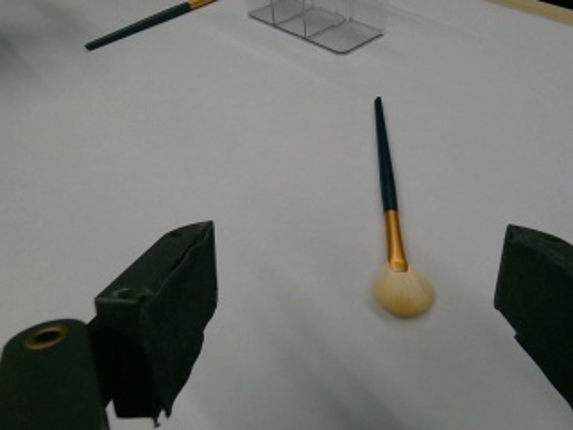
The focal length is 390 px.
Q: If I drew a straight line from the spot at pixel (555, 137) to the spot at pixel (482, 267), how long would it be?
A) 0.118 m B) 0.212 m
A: A
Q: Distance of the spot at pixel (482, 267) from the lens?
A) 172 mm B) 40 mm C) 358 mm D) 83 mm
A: A
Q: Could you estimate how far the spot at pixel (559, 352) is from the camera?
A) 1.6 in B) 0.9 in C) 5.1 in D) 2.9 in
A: D
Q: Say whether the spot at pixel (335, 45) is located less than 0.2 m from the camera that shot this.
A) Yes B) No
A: B
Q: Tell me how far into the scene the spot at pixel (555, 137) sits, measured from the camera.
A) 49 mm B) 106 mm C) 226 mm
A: C
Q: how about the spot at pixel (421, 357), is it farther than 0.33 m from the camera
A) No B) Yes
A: A
